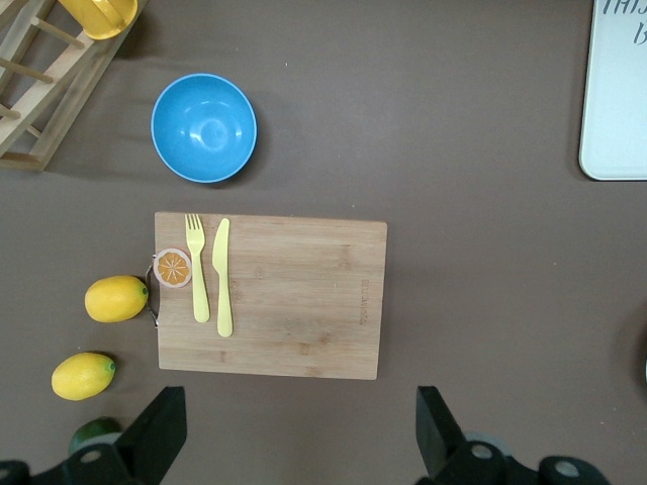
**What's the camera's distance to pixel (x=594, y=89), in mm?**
Around 531 mm.

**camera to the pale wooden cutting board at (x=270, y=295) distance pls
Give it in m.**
Estimated at 0.568 m.

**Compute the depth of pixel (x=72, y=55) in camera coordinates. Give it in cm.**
Around 47.8 cm.

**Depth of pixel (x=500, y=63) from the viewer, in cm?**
52.8 cm or so.

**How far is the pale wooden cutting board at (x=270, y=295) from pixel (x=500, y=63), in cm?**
Looks like 45.3 cm.

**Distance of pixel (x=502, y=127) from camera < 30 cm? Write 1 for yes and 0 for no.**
0

